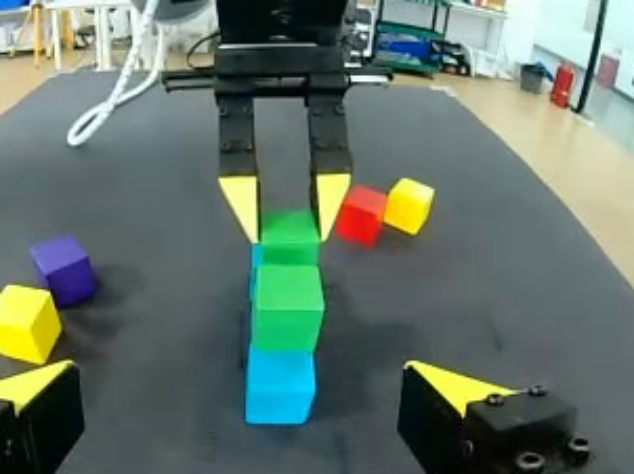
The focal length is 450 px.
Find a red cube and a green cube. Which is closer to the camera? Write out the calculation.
Red cube: at (362, 208), depth ≈ 32.1 cm
Green cube: at (288, 303), depth ≈ 18.9 cm
Depths: 18.9 < 32.1
Answer: green cube
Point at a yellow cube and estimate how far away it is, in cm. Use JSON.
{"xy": [22, 317], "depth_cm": 20.3}
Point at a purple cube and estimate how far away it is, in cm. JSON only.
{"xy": [59, 259], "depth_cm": 24.7}
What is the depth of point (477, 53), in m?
3.952
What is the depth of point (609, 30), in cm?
295.4
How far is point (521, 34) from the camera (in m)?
3.933
